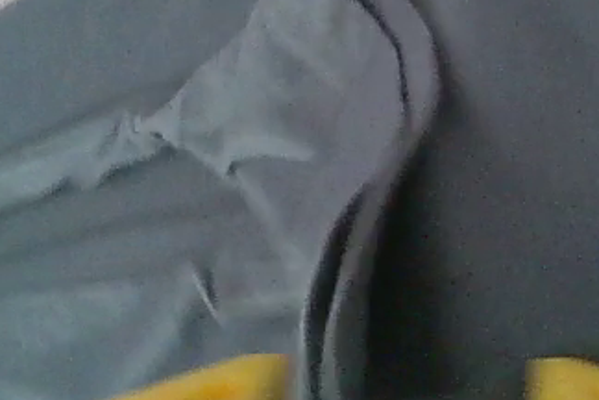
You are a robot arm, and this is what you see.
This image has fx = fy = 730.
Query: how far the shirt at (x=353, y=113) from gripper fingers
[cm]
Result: 14.0 centimeters
